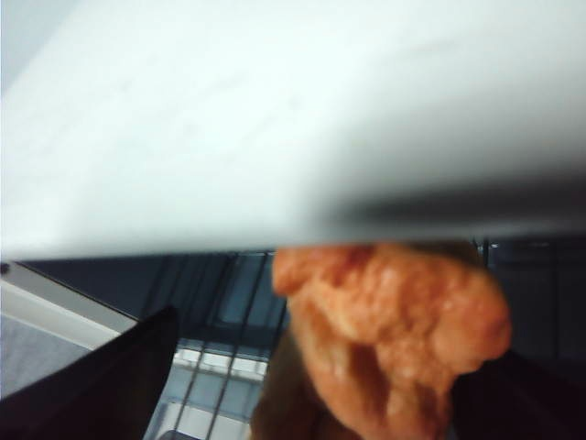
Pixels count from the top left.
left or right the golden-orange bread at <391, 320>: right
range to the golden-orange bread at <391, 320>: 0.07 m
